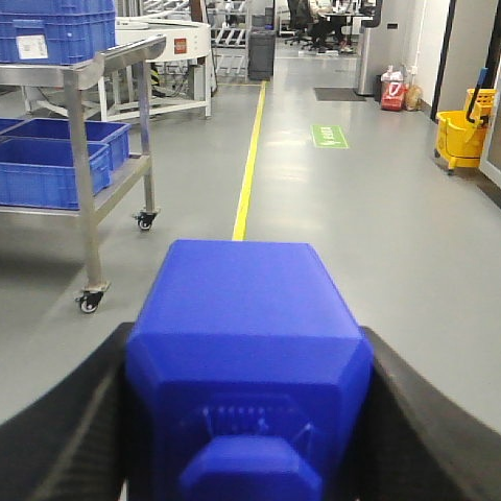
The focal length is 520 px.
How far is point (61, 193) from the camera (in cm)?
179.9
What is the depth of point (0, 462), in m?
0.066
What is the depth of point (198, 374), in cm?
8.7
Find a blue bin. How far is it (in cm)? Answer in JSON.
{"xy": [246, 344], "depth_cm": 9.4}
